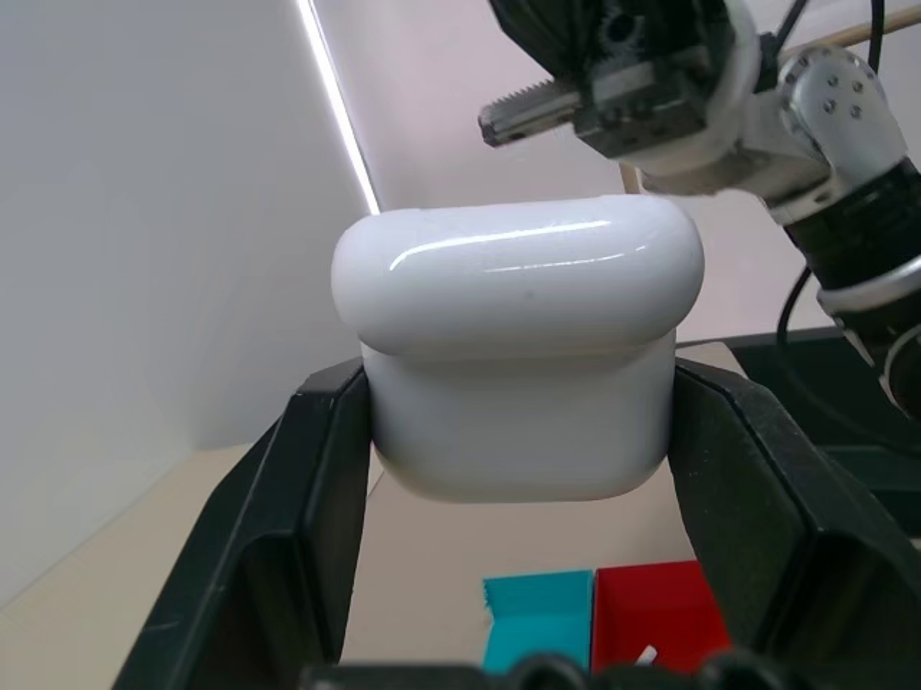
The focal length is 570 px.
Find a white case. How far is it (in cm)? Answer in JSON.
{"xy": [518, 345], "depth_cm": 7.8}
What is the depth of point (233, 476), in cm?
6.7
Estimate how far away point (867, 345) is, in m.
0.276
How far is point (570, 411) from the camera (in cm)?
8.7
